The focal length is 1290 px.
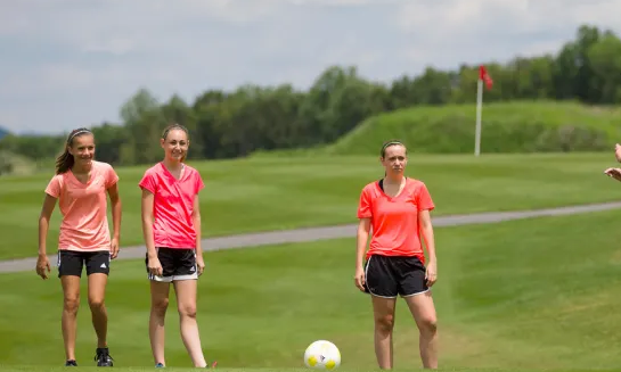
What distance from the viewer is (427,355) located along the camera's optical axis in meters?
12.5

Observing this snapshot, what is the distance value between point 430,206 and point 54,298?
11149 millimetres

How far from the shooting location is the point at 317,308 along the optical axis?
21.0 metres

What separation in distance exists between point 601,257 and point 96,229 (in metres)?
12.4

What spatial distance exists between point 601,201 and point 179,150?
26.1 m

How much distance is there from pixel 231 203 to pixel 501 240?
11.5 m

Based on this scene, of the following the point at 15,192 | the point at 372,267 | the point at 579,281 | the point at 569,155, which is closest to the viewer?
the point at 372,267

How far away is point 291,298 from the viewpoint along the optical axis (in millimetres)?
21891

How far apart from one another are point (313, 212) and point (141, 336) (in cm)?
1663

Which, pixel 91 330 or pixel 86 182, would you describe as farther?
pixel 91 330

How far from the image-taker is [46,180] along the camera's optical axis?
47118mm

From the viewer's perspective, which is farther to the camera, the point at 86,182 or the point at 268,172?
the point at 268,172

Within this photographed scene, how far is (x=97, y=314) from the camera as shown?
13.0 metres

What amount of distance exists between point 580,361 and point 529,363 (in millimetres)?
630

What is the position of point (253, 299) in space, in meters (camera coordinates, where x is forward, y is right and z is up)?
(21.84, -0.95, -1.92)

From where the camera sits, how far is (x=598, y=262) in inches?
883

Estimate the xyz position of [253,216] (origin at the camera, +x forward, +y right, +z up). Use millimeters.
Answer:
(34701, -1521, -822)

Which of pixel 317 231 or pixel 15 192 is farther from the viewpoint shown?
pixel 15 192

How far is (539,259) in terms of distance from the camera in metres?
23.9

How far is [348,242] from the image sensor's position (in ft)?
91.7

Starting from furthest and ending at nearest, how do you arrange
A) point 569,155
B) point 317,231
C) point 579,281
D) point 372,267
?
point 569,155 > point 317,231 > point 579,281 > point 372,267

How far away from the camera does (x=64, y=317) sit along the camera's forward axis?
1298 cm

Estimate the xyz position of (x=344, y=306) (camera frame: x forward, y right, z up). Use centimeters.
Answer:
(2121, 56, -198)
